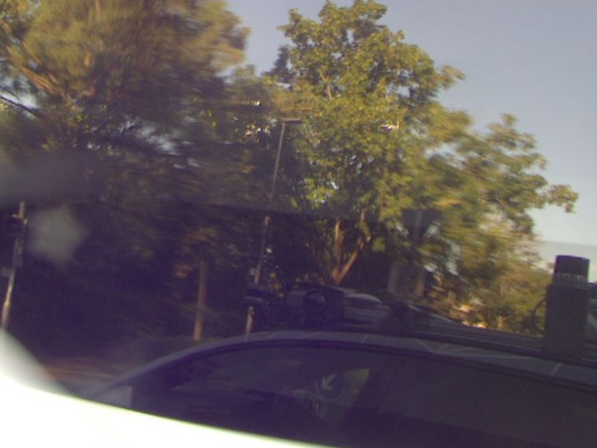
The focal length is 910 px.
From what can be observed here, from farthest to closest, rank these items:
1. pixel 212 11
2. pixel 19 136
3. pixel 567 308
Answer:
pixel 19 136, pixel 212 11, pixel 567 308

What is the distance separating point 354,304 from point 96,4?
2868 millimetres

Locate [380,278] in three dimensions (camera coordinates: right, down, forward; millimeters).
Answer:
(130, 89, 1559)

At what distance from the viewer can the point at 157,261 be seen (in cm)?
175

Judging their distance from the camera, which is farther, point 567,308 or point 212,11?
point 212,11

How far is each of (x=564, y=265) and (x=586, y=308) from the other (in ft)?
0.24

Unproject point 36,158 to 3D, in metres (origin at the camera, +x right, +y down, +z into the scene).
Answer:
(-0.65, -0.16, 2.17)

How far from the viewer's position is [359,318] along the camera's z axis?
5.20 feet

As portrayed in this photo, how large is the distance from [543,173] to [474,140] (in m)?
0.13

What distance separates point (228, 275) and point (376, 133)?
1.28ft

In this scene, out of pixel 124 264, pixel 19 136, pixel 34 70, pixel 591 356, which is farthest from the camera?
pixel 34 70

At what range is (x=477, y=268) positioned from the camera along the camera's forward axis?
4.94 ft

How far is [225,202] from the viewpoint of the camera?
175cm

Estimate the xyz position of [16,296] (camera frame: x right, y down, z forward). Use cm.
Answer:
(-155, 38, 482)

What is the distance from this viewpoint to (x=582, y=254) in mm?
1554

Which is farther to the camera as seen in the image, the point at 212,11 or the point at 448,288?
the point at 212,11

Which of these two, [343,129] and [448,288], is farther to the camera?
[343,129]

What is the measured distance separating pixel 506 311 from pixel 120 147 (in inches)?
55.6

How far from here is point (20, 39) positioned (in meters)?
1.97

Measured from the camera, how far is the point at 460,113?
1.56 metres

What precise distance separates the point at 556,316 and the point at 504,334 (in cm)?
8

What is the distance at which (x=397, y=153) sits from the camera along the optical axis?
5.55 ft

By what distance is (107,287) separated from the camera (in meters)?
1.78
